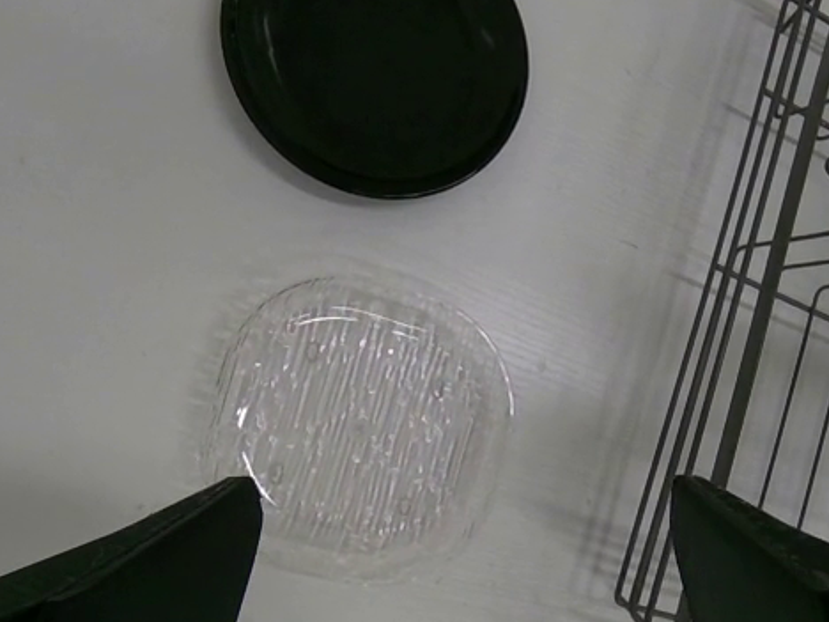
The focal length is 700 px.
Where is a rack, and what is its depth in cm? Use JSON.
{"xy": [810, 404], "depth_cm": 42.0}
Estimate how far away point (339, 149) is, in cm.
33.3
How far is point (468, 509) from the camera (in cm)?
36.3
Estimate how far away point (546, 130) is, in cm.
37.6
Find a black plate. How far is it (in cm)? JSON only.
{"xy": [388, 85], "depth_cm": 34.3}
